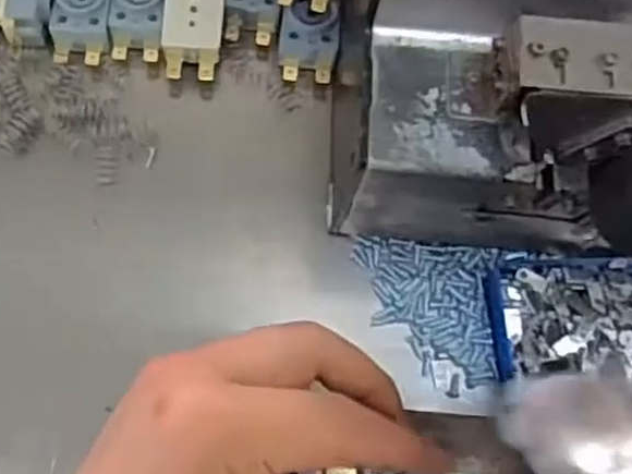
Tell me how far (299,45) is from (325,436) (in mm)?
182

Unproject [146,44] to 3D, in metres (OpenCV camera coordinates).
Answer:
(-0.080, -0.091, 0.341)

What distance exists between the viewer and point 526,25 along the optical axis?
0.245m

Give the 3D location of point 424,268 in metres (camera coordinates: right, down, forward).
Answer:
(0.043, 0.012, 0.325)

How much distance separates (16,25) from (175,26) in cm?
7.3

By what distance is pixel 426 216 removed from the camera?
29.2cm

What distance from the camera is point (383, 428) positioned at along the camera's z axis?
0.248 metres

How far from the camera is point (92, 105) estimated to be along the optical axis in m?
0.327

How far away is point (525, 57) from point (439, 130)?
3.5 centimetres

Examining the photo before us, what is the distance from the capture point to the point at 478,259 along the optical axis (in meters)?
0.327

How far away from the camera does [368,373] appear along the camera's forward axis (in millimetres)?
257

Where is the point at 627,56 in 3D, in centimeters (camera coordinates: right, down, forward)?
(9.4, -5.7, 24.6)

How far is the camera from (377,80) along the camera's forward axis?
0.263 m

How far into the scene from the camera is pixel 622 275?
0.329 meters

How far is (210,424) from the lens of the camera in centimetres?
21.4
